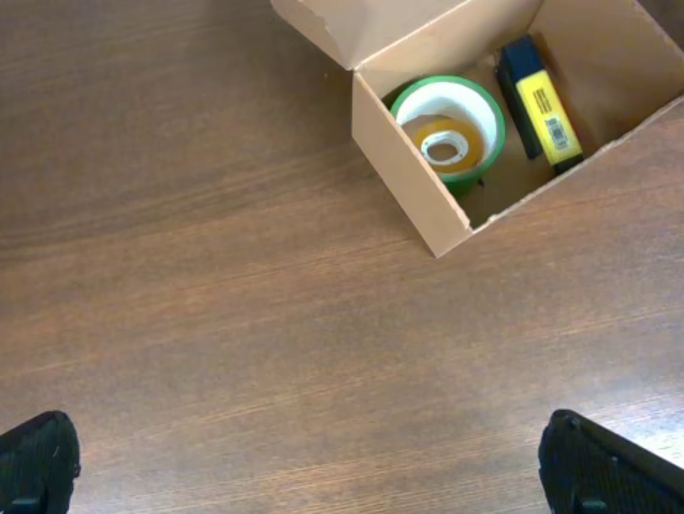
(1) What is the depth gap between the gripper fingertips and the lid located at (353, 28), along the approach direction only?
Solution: 31 cm.
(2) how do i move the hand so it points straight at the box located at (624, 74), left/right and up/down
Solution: You'd go 24 cm to the right and 4 cm up.
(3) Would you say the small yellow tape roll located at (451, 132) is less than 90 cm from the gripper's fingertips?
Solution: yes
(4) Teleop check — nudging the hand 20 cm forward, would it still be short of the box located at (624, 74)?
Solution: yes
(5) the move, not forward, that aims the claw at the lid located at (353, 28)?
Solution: You'd go 3 cm to the right and 7 cm up.
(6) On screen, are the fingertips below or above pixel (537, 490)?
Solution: The fingertips appear above pixel (537, 490) in the picture.
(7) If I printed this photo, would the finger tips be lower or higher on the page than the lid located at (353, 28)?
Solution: In the photo, the finger tips appear lower than the lid located at (353, 28).
